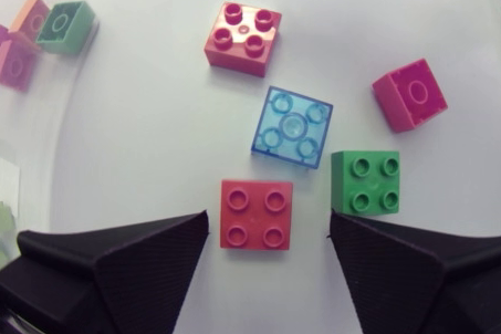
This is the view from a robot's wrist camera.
In the camera's view, should the gripper head right or left to get from the pink brick at (407, 92) to the translucent blue brick at (294, 122)?
left
To push the translucent blue brick at (294, 122) toward the pink brick at (407, 92), which side of the translucent blue brick at (294, 122) does my hand go on, right or left, from the camera's view?
left
